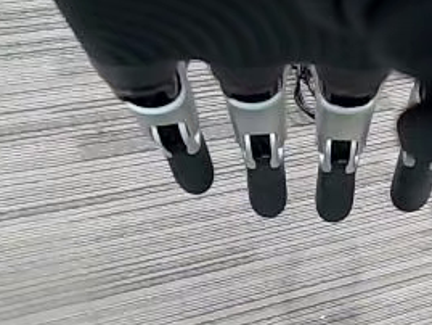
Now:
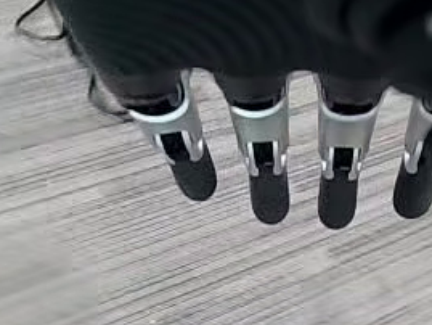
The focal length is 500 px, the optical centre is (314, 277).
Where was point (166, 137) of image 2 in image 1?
on the gripper
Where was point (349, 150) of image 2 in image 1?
on the gripper
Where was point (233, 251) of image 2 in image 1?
[386, 268]
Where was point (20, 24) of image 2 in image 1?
hidden
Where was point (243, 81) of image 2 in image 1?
on the gripper
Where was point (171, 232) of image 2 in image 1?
[332, 242]
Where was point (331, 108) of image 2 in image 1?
on the gripper
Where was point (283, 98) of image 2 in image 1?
on the gripper
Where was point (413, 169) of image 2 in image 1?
on the gripper
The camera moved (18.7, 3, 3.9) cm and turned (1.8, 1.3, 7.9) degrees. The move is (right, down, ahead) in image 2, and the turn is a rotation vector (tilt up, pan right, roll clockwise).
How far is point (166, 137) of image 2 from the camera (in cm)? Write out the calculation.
In image 1: it moves with the camera, so can't triangulate
Depth ≈ 13.9 cm
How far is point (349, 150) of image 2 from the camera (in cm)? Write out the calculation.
In image 1: it moves with the camera, so can't triangulate
Depth ≈ 16.3 cm
